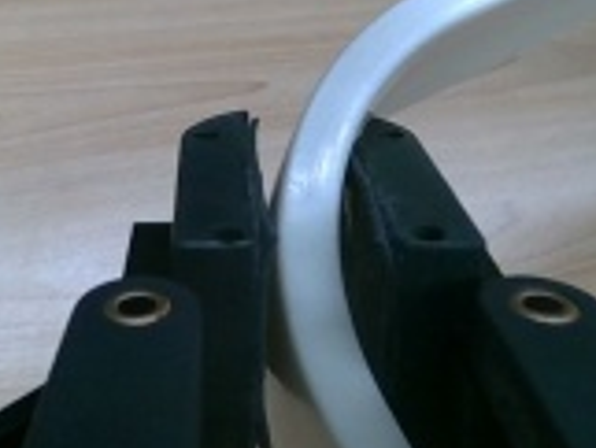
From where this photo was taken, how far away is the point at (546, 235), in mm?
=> The point at (546, 235) sits about 276 mm away.
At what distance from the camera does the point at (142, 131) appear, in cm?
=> It's about 26.2 cm away.
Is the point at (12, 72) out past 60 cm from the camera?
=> nope
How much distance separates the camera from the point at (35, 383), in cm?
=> 22.2 cm from the camera.
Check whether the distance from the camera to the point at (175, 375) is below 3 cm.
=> nope
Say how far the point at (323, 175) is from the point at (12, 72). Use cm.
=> About 20.0 cm apart.
